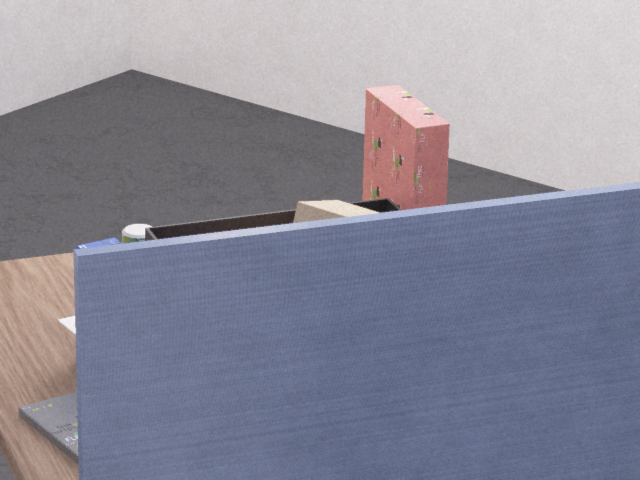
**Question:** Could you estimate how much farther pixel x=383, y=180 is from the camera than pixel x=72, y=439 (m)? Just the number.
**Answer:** 0.49

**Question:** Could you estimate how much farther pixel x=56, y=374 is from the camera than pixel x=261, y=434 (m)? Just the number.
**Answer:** 0.63

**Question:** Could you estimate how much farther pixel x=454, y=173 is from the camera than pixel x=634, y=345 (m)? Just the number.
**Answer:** 3.29

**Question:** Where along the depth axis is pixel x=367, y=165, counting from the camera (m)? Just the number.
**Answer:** 3.71

